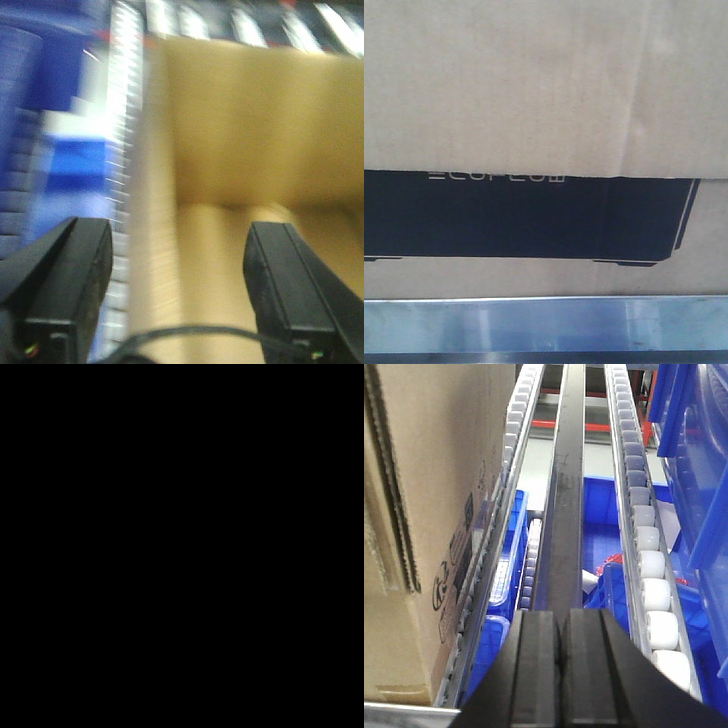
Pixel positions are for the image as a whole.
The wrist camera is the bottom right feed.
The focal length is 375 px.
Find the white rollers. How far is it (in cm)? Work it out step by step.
Pixel: (648, 554)
Opposite edges: (639, 564), (664, 564)
Size in pixels = 664 − 639 = 25 px
True size ≈ 2.4 cm
Distance = focal length × true size / size in pixels = 375 × 2.4 / 25 = 36.0 cm
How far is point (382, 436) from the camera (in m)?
0.135
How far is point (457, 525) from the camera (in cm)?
25.7
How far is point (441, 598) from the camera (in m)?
0.239
